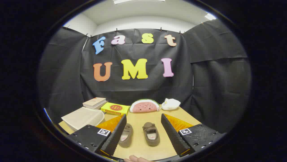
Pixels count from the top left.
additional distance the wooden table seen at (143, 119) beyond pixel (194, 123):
0.20 m
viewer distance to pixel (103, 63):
0.96 m
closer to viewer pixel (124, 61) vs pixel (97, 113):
Pixel (97, 113)
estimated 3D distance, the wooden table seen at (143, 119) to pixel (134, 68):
0.73 m
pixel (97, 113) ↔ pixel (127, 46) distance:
1.04 m
